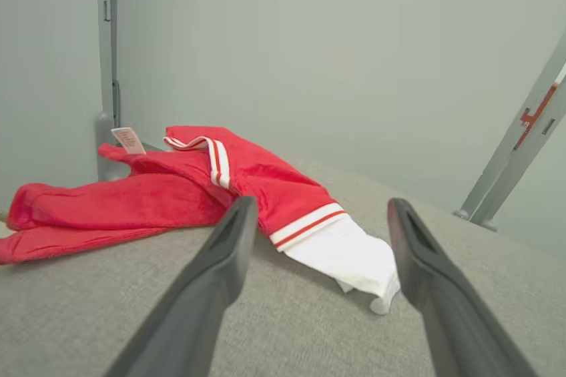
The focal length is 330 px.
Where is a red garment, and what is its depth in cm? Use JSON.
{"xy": [179, 190], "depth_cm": 30.1}
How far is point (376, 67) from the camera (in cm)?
70.2
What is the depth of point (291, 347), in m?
0.225
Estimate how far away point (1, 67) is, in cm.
47.6
